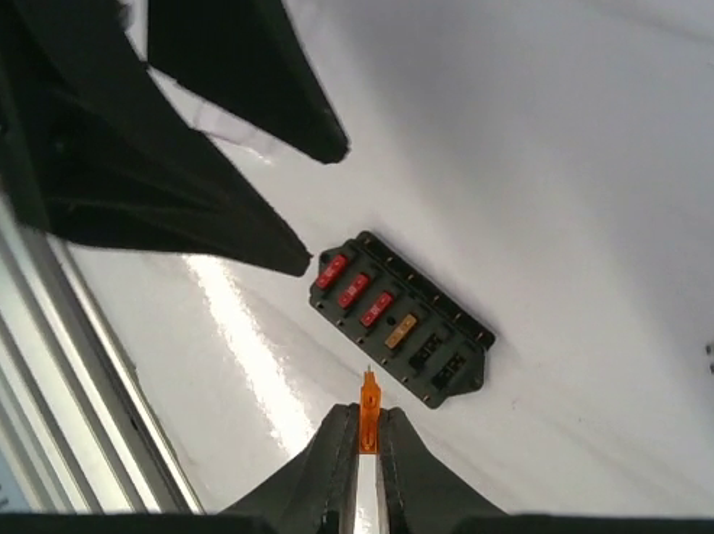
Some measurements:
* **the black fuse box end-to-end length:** 12 centimetres
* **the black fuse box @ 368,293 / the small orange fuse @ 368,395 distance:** 15 centimetres
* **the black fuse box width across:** 5 centimetres
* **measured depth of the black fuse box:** 29 centimetres
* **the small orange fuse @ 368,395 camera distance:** 14 centimetres
